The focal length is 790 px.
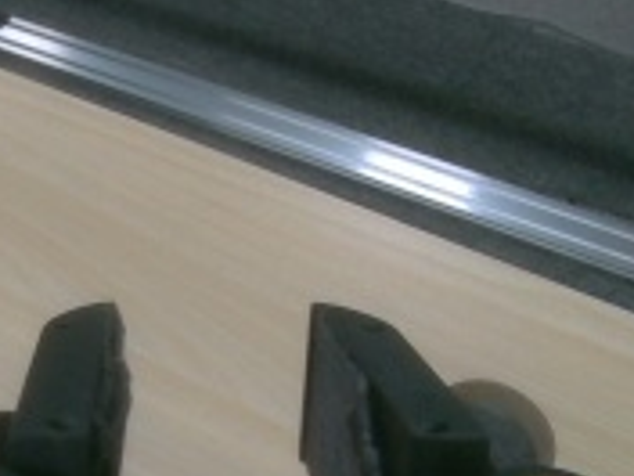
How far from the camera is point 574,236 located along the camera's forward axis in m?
1.195

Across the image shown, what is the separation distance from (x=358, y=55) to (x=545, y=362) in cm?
111.6

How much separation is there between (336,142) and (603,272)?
1.355ft

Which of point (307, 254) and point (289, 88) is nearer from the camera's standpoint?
point (307, 254)

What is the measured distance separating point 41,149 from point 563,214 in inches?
37.84

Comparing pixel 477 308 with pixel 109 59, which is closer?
pixel 477 308

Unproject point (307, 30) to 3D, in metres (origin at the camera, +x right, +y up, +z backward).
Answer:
(-0.024, 0.358, -1.431)

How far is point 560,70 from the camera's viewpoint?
142.5 cm

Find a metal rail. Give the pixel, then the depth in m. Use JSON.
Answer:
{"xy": [459, 189], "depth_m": 1.224}

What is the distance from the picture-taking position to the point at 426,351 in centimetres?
34.2

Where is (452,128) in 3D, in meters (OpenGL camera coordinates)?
(0.200, 0.168, -1.324)

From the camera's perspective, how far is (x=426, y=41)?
1437 millimetres

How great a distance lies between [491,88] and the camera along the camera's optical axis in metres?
1.384

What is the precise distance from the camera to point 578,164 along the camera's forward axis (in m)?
1.305

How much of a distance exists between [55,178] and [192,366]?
0.125 m

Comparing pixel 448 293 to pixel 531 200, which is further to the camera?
pixel 531 200

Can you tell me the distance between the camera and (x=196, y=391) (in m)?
0.316

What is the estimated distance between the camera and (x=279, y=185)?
1.271ft
